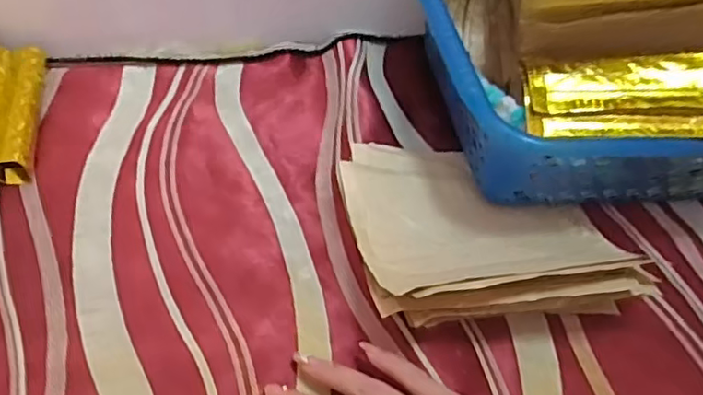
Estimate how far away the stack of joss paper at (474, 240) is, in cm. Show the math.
Edge pixels: (367, 280), (648, 260)
Physical size ≈ 18.2 cm
Size in pixels = √((648 − 367)² + (280 − 260)²) = 282 px
Focal length ≈ 620 px
Depth = focal length × physical size / size in pixels = 620 × 18.2 / 282 = 40.0 cm
